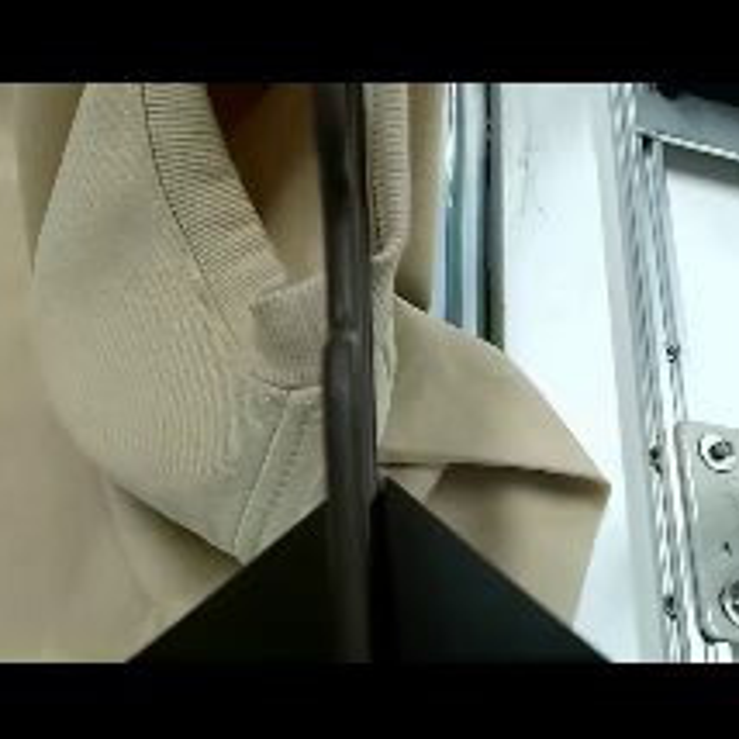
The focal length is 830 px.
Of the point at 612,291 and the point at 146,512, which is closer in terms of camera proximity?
the point at 146,512

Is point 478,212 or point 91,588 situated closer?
point 91,588

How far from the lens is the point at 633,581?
0.36 metres

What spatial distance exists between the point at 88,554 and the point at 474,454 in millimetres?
153

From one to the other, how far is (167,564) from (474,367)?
0.504ft

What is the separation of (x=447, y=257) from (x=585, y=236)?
83 millimetres

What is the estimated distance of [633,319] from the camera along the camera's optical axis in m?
0.42

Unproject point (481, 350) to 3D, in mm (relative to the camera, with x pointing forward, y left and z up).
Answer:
(364, -49, 8)

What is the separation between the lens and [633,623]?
348mm

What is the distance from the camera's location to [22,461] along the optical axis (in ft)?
0.99

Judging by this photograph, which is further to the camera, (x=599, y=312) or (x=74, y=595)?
(x=599, y=312)

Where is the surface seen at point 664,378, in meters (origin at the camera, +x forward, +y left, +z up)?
(0.400, -0.141, -0.004)

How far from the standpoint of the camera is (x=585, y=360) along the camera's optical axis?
40.2 cm

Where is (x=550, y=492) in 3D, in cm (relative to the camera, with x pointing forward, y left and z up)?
(35.9, -7.8, -5.3)

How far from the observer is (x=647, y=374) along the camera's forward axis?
40.3cm

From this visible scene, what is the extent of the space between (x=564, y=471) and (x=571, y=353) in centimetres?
7.3

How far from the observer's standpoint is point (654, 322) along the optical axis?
415 millimetres

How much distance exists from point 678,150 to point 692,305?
106 mm

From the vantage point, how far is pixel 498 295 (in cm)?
40.5

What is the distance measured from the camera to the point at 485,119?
1.485 ft

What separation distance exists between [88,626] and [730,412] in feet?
1.01
